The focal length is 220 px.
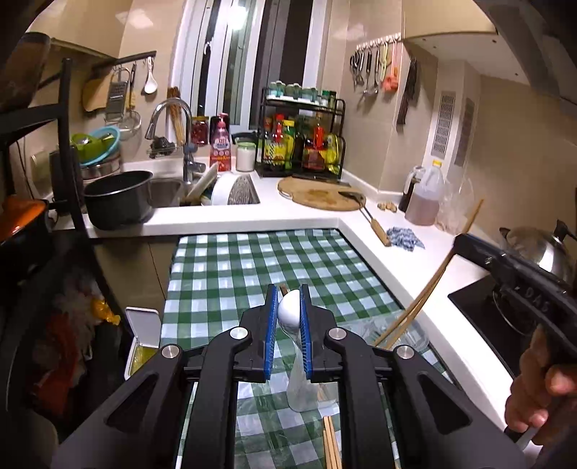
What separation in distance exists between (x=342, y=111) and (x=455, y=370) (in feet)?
3.646

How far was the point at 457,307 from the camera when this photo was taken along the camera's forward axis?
367 mm

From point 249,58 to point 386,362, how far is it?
1294mm

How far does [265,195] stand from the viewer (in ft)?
2.602

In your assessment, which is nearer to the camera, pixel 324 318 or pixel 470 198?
pixel 324 318

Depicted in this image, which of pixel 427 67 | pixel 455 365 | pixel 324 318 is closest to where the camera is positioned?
pixel 324 318

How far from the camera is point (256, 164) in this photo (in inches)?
40.59

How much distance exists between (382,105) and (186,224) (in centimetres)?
82.6

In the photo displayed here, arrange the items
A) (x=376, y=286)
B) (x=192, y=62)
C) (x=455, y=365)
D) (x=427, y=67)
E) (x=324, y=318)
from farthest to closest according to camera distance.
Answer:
1. (x=192, y=62)
2. (x=427, y=67)
3. (x=376, y=286)
4. (x=455, y=365)
5. (x=324, y=318)

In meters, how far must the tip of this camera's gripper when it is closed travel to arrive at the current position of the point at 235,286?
0.349

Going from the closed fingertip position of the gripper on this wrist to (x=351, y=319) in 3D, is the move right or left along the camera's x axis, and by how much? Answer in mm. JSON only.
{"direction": "right", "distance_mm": 123}

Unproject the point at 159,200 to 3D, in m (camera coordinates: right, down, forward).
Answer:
(-0.477, -0.127, 0.709)

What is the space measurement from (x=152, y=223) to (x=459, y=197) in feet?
3.267

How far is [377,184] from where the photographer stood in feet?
2.704

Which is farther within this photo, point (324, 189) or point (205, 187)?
point (324, 189)

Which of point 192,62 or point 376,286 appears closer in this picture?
point 376,286

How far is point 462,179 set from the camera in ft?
2.371

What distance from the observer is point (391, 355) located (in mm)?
68

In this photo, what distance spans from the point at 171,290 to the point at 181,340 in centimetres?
13.1

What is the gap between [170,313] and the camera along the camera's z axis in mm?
361

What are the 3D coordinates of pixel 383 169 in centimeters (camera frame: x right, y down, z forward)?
(36.4, -25.1, 77.9)

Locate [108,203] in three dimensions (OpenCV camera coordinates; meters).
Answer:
(-0.439, -0.076, 0.403)

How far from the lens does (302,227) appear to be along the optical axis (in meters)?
0.678

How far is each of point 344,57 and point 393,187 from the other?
775mm

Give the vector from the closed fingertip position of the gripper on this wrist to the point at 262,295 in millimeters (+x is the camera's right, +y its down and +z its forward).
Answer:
(-54, 89, 313)

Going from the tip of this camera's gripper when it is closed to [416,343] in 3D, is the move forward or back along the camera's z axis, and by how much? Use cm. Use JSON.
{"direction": "forward", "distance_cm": 7.3}

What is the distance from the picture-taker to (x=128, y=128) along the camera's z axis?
0.792 m
